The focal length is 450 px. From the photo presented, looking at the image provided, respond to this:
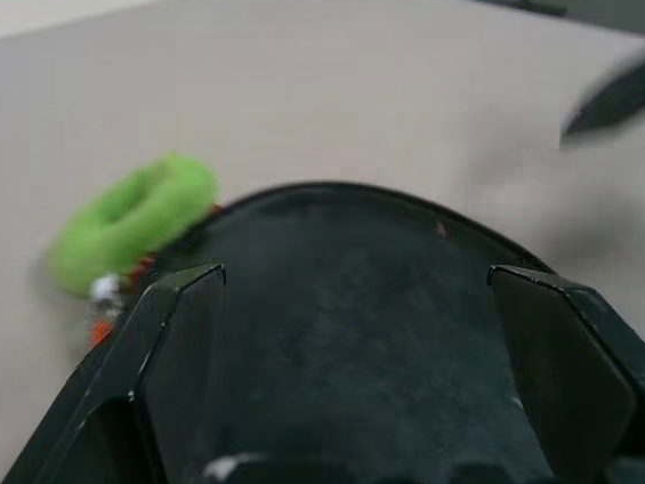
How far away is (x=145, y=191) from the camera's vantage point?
20.3cm

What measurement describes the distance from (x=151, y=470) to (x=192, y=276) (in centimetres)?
3.5

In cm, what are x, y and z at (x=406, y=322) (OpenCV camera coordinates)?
(3.5, 3.4, 18.9)

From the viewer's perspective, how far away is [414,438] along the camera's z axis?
0.501ft

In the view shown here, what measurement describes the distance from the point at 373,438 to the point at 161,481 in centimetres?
10.3

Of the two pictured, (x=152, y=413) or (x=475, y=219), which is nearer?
(x=152, y=413)

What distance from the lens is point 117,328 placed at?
6.9cm

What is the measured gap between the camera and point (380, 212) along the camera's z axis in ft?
0.774

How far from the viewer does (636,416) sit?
0.195 feet

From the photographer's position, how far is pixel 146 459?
6.1 centimetres

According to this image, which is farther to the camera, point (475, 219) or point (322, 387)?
point (475, 219)

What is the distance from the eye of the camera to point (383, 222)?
0.232 meters

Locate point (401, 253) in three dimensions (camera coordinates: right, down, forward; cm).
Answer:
(3.8, 0.6, 21.8)

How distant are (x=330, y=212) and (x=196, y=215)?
68 mm

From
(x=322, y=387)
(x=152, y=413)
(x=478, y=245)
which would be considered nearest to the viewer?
(x=152, y=413)

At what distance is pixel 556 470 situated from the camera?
0.075m

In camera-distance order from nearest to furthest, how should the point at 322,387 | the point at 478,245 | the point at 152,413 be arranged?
1. the point at 152,413
2. the point at 322,387
3. the point at 478,245

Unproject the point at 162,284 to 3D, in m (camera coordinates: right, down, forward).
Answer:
(-0.028, 0.008, 0.079)

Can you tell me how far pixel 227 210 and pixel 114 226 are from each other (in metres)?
0.053

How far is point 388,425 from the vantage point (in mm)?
156

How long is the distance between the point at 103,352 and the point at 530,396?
0.075m
